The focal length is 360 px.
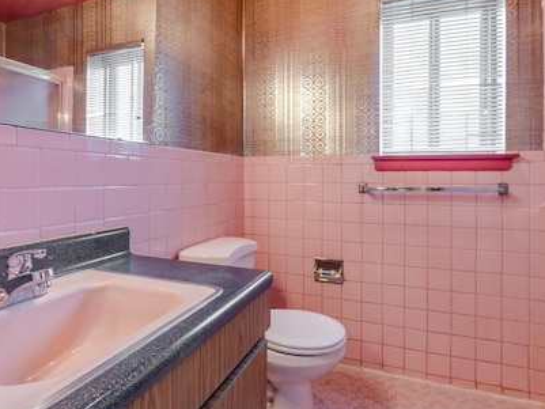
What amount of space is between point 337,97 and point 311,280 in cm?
102

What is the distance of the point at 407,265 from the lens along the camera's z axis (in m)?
1.88

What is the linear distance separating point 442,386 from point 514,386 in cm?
31

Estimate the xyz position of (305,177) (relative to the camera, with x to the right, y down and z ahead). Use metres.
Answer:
(0.18, -0.16, 2.03)

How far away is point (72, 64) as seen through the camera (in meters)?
1.06

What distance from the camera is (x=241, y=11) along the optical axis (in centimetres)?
213

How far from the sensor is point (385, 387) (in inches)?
72.3

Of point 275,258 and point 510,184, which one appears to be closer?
point 510,184

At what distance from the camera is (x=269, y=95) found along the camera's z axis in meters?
2.09

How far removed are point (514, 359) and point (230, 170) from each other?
1.66 meters

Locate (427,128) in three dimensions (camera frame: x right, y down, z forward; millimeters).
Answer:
(775, -387, 1833)

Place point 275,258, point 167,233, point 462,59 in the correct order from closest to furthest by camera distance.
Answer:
point 167,233, point 462,59, point 275,258

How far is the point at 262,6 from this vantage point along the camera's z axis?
6.83 ft

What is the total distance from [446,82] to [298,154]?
819 mm

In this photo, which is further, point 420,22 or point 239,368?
point 420,22

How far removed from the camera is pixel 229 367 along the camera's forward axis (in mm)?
817

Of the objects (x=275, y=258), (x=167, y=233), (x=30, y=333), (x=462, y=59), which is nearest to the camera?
(x=30, y=333)

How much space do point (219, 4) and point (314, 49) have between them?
0.57 meters

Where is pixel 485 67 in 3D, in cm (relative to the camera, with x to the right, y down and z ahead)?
(101, -66, 174)

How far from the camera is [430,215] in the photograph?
1.83 metres

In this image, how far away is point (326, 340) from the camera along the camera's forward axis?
4.72 feet

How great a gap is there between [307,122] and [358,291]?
0.96 metres
